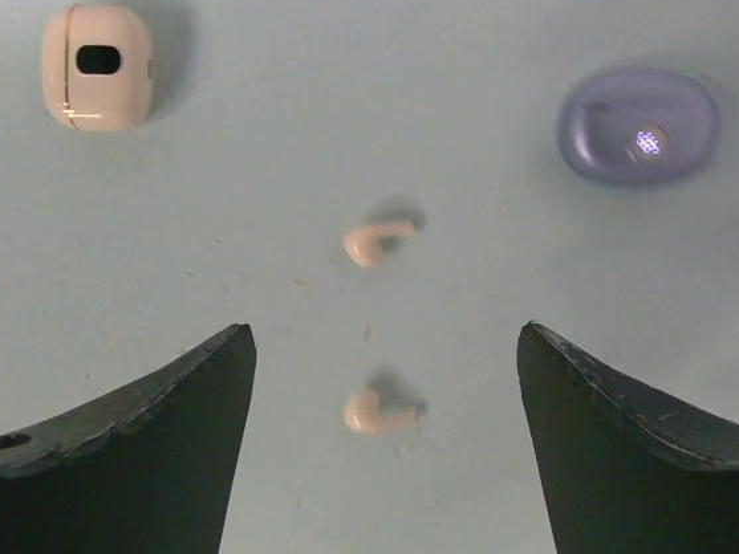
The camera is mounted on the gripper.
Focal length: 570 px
Question: How far do I need to slide sideways to line up with the cream-beige charging case at (98,36)?
a: right: 12.0 cm
b: left: 12.0 cm
Answer: b

Question: How far does the camera sit from the cream-beige charging case at (98,36)?
a: 23.6 cm
b: 5.5 cm
c: 48.8 cm
d: 11.4 cm
Answer: a

